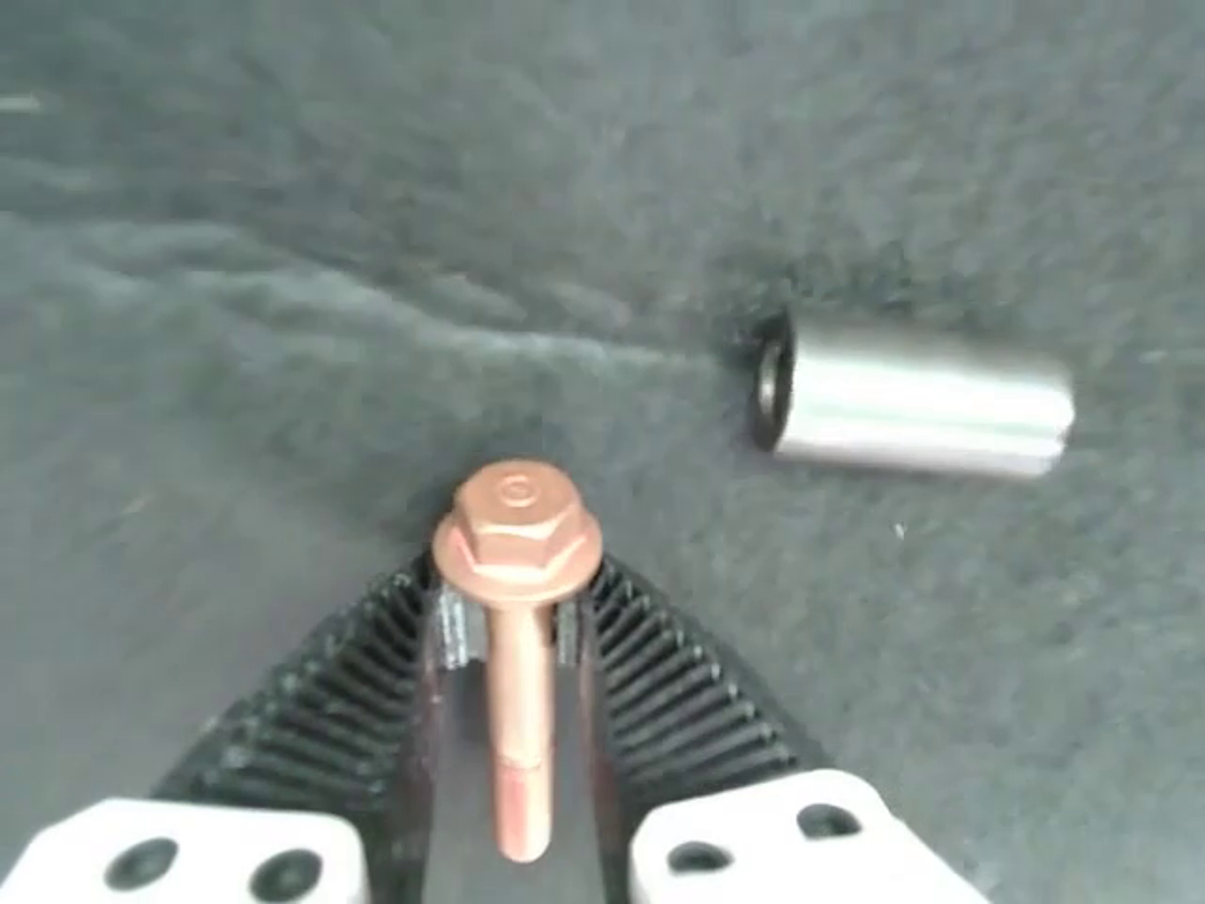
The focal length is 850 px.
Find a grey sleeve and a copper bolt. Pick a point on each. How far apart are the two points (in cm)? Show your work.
Grey sleeve: pixel (917, 396), depth ≈ 10.6 cm
Copper bolt: pixel (513, 703), depth ≈ 12.4 cm
Offset in the image plane ≈ 6.7 cm
Depth offset = 12.4 - 10.6 = 1.8 cm
Distance = √(offset in the image plane² + depth offset²) = √(6.7² + 1.8²) = 6.9 cm
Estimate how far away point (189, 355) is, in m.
0.112
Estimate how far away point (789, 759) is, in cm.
8.8
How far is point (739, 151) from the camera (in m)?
0.097
